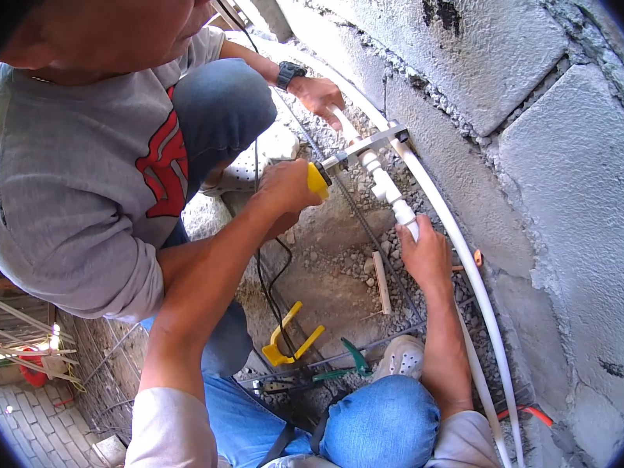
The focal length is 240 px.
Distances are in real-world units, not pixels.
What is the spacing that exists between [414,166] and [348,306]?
358 mm

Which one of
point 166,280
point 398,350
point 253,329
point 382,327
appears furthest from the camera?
point 253,329

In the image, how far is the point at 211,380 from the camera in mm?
404

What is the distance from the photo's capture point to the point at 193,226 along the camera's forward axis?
704 millimetres

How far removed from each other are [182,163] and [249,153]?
0.330 metres

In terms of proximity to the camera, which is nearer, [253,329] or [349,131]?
[349,131]

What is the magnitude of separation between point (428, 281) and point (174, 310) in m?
0.351

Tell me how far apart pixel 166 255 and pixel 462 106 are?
44.6 cm

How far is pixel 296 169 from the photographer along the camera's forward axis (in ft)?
1.235

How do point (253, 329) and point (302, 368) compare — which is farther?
point (253, 329)

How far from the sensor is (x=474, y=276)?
39.6 cm

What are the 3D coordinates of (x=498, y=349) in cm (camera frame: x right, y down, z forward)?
(42.1, 25.9, 37.1)

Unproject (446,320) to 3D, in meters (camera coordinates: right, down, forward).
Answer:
(0.208, 0.133, 0.313)

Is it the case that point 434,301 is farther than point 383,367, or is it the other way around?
point 383,367

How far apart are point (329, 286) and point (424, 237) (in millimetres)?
287

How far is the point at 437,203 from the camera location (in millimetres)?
424

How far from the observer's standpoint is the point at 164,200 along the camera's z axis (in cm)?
32.0

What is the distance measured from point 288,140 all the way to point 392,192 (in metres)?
0.301

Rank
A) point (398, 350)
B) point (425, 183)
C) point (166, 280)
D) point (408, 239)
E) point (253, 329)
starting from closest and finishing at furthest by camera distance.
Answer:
point (166, 280) → point (408, 239) → point (425, 183) → point (398, 350) → point (253, 329)

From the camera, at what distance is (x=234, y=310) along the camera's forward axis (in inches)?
14.95

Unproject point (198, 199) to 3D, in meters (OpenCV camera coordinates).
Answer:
(-0.364, -0.111, 0.707)

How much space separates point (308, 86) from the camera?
39.6 centimetres

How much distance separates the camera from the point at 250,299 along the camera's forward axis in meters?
0.652
